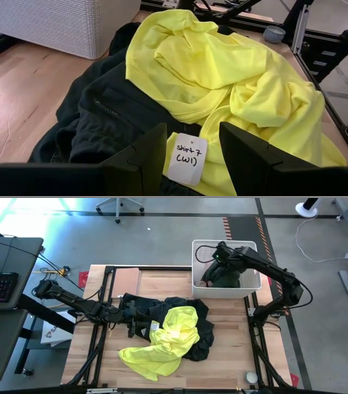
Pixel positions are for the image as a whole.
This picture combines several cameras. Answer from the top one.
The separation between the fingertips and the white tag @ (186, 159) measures 4in.
